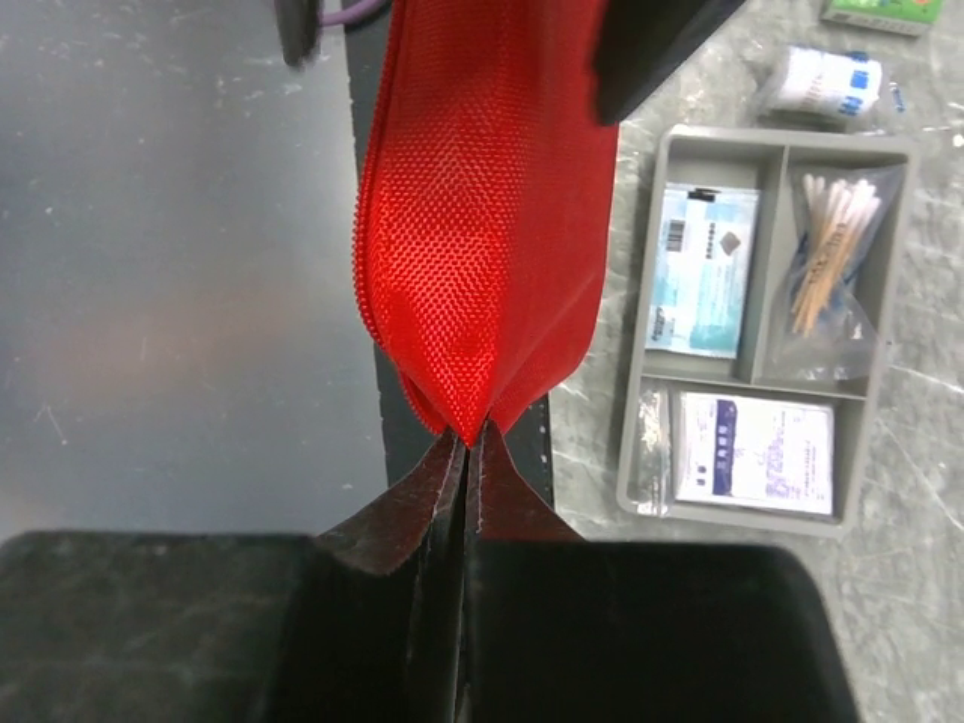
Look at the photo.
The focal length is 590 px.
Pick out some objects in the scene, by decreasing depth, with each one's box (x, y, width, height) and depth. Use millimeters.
blue white packet: [646, 184, 113, 174]; 371 mm
small clear plastic bag: [619, 378, 53, 139]; 370 mm
small clear plastic bag: [765, 166, 140, 215]; 364 mm
blue white packet: [673, 393, 161, 122]; 360 mm
gray divided tray: [618, 127, 298, 409]; 358 mm
white bandage roll: [767, 47, 116, 72]; 330 mm

